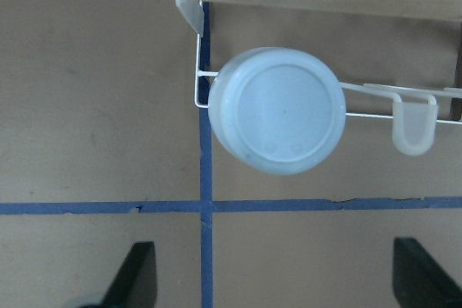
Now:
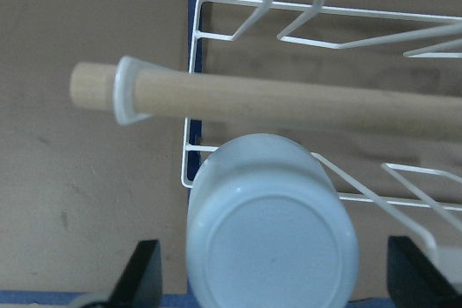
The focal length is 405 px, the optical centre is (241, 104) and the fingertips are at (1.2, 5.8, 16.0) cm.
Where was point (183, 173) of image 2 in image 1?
[195, 96]
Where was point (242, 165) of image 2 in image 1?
[259, 51]
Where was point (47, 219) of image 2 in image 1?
[77, 140]
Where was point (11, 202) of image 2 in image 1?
[45, 126]
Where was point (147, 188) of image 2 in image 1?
[164, 110]
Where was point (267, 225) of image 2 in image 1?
[280, 86]
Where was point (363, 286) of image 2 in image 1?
[347, 189]
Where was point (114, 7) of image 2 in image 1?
out of view
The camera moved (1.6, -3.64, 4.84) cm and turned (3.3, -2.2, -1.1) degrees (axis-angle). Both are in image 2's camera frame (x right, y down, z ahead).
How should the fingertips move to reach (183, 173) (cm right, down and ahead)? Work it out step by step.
Match in image 1: (195, 96)
Lens distortion: small
With the camera's turn undone = (195, 96) rotated by (-3.3, 2.2, 1.1) degrees = (211, 119)
Parallax in y = 119 - 173 = -54 px
Pixels from centre = 119 - 104 = 15 px
Depth = (focal length × move down - pixels from centre × move ahead) / parallax = (405 × (-3.64) - 15 × 4.84) / (-54) = (-1474.2 - 72.6) / (-54) = -1546.8 / (-54) = 28.6 cm
Right of the camera = (x - centre x) × depth / focal length = (183 - 241) × 28.6 / 405 = -4.1 cm
Down from the camera = (y - centre y) × depth / focal length = (173 - 104) × 28.6 / 405 = 4.9 cm
From the fingertips = (right, down, depth) - fingertips = (-4.1, 4.9, 28.6) - (1.2, 5.8, 16.0) = (-5.3, -0.9, 12.6) cm
Between the fingers? no
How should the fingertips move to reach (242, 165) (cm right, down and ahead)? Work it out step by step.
Match in image 1: (259, 51)
Lens distortion: small
With the camera's turn undone = (259, 51) rotated by (-3.3, 2.2, 1.1) degrees = (275, 75)
Parallax in y = 75 - 165 = -90 px
Pixels from centre = 75 - 104 = -29 px
Depth = (focal length × move down - pixels from centre × move ahead) / parallax = (405 × (-3.64) - (-29) × 4.84) / (-90) = (-1474.2 - (-140.36)) / (-90) = -1333.84 / (-90) = 14.8 cm
Right of the camera = (x - centre x) × depth / focal length = (242 - 241) × 14.8 / 405 = 0.0 cm
Down from the camera = (y - centre y) × depth / focal length = (165 - 104) × 14.8 / 405 = 2.2 cm
From the fingertips = (right, down, depth) - fingertips = (0.0, 2.2, 14.8) - (1.2, 5.8, 16.0) = (-1.2, -3.6, -1.2) cm
Between the fingers? no
